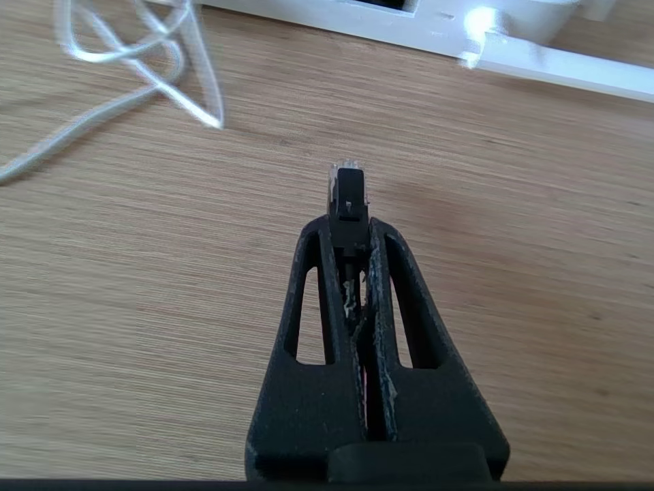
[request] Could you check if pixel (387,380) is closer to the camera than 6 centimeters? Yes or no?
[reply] no
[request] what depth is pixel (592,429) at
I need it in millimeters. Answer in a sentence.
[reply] Looking through the camera, pixel (592,429) is about 135 millimeters away.
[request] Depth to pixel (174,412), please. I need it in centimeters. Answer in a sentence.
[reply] The z-distance from the camera to pixel (174,412) is 11.7 centimeters.
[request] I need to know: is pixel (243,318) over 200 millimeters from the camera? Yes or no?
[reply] no
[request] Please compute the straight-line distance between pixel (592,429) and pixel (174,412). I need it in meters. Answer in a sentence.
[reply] The estimated distance from pixel (174,412) to pixel (592,429) is 0.123 meters.
